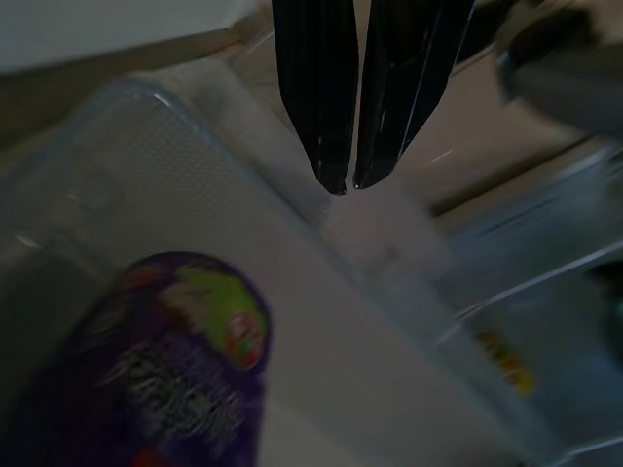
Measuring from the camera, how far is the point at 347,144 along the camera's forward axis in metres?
0.085

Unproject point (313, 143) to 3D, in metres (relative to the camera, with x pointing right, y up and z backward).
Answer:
(0.000, 0.021, -0.083)

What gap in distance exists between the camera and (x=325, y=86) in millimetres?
71

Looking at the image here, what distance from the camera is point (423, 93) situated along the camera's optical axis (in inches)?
2.91

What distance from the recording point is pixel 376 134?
8.1cm

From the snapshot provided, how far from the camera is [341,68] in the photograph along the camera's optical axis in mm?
69

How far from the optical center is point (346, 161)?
0.089 m

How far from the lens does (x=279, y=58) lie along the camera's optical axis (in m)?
0.072

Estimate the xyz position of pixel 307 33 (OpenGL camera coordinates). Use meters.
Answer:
(-0.001, 0.036, -0.066)

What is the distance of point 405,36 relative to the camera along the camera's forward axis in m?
0.065

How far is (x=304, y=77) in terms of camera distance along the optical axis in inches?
2.81

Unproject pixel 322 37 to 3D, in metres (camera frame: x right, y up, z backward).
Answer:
(0.002, 0.035, -0.066)
